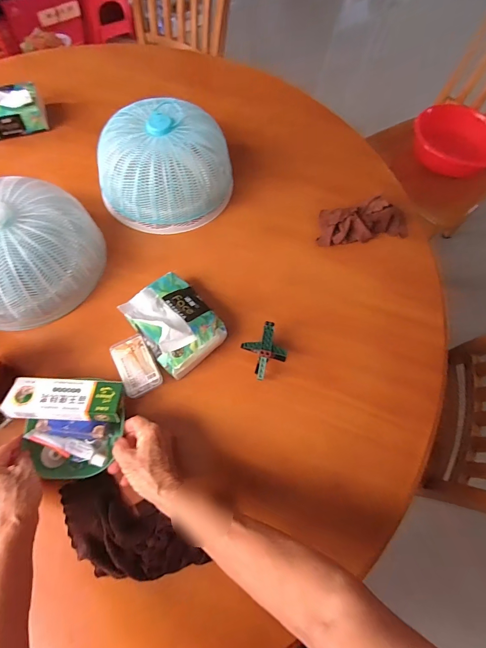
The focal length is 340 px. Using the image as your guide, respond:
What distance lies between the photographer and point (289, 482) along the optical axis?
501 mm

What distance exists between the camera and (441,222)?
1.276 metres

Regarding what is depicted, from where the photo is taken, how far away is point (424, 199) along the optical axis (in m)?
1.251

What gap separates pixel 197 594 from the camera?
1.538 ft

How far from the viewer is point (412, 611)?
1.338 metres

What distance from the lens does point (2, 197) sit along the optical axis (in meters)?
0.471

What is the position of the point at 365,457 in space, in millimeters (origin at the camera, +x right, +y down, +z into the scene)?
(169, 184, 500)

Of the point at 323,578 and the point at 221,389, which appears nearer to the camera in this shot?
the point at 323,578

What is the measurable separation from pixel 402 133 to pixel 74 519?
4.497 ft

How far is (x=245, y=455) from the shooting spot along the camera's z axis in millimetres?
510

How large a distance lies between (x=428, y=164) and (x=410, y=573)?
1.477 meters

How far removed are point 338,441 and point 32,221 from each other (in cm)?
54.2

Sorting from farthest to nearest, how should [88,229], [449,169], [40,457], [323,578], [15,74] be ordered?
1. [449,169]
2. [15,74]
3. [88,229]
4. [40,457]
5. [323,578]

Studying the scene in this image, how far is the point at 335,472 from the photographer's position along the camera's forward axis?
49.9 centimetres

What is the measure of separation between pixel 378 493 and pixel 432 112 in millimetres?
1125

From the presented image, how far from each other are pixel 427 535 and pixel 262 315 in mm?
1334

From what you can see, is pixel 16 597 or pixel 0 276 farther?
pixel 0 276

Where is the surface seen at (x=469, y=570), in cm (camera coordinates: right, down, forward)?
(80.7, 87.6, 132.8)

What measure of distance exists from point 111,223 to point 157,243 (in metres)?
0.102

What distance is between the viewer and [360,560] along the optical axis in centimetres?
45.8

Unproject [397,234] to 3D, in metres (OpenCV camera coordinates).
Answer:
(0.282, -0.167, 0.641)

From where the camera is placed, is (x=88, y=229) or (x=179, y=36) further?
(x=179, y=36)

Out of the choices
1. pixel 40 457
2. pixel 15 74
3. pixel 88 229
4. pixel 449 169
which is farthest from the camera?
pixel 449 169
